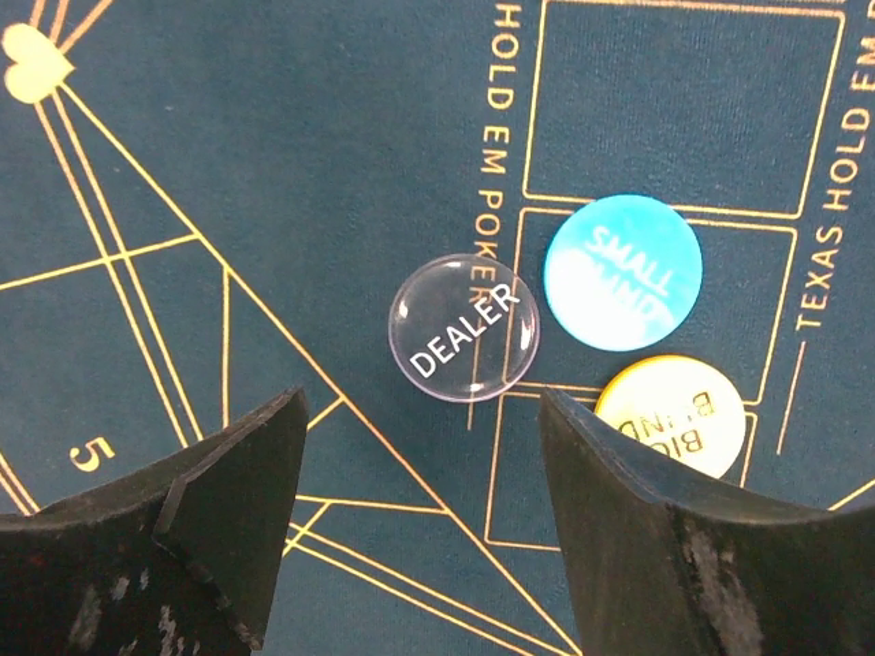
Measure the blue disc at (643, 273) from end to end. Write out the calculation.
Real span ~ 5.0 cm
Opposite edges: (544, 273), (702, 273)
Apparent span = 702 - 544 = 158 px
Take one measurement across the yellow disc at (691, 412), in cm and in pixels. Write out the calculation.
Real span ~ 4.8 cm
Opposite edges: (618, 376), (743, 438)
Apparent span = sqrt((743 - 618)**2 + (438 - 376)**2) = 140 px
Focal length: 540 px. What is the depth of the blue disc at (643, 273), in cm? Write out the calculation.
Depth = focal length * real span / apparent span = 540 * 5.0 / 158 = 17.1 cm
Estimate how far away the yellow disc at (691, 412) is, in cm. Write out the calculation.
Depth = focal length * real span / apparent span = 540 * 4.8 / 140 = 18.5 cm
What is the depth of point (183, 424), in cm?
19.7
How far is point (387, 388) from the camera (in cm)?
19.0
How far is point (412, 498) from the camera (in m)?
0.198
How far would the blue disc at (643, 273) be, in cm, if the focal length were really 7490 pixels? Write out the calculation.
Depth = focal length * real span / apparent span = 7490 * 5.0 / 158 = 237.0 cm
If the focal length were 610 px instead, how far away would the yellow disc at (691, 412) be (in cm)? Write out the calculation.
Depth = focal length * real span / apparent span = 610 * 4.8 / 140 = 20.9 cm
